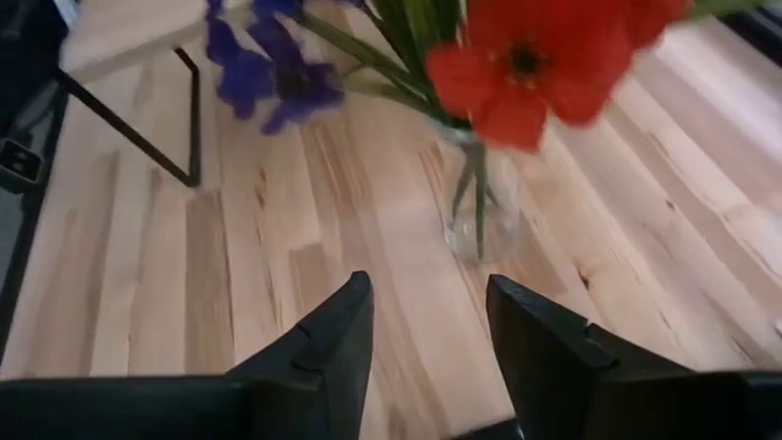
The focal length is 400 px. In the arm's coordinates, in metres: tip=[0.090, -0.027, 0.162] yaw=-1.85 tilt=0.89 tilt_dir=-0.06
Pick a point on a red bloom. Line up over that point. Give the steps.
Red bloom: at (538, 67)
Going straight down, the gripper lands at: (484, 374)
Gap right in the image ≈ 0.030 m
Gap up in the image ≈ 0.026 m
Image right, in the arm's axes = (cos(yaw), sin(yaw)) = (cos(-1.85), sin(-1.85)) = (-0.276, -0.961)
Image up, in the arm's axes = (-sin(yaw), cos(yaw)) = (0.961, -0.276)
Move = gap right × image right + gap up × image up = 0.030 × (-0.276, -0.961) + 0.026 × (0.961, -0.276) = (0.017, -0.036) m
Target = tip + move = (0.090, -0.027) + (0.017, -0.036) = (0.107, -0.063) m
Length of the move = √(0.017² + (-0.036)²) = 0.040 m
Lined up to begin with (within 0.02 m)? 0.040 ≥ 0.02, so no
